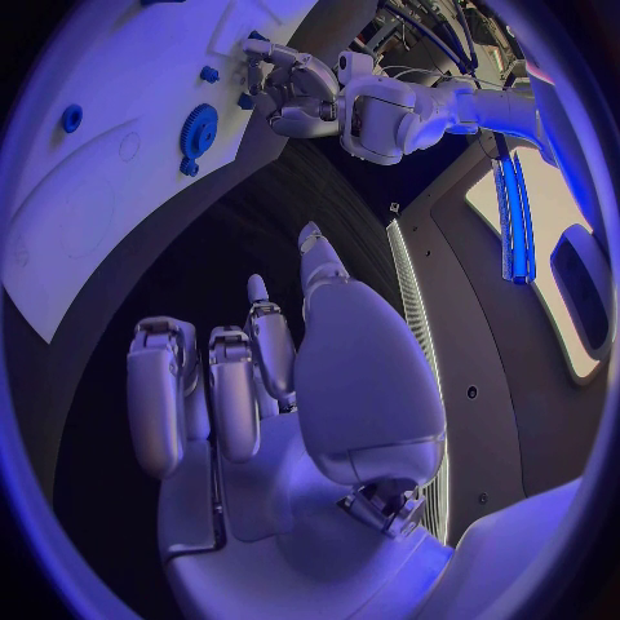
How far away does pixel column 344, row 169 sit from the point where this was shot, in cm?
209.0 centimeters or so.
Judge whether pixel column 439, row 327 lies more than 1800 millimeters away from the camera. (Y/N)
N
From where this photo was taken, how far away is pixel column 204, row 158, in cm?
The camera is 21.0 centimeters from pixel column 204, row 158.
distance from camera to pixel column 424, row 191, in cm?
Pixel column 424, row 191 sits about 203.5 centimeters away.
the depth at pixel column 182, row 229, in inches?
Depth: 11.4 inches.
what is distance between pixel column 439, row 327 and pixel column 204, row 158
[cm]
Looks like 176.2 centimeters.
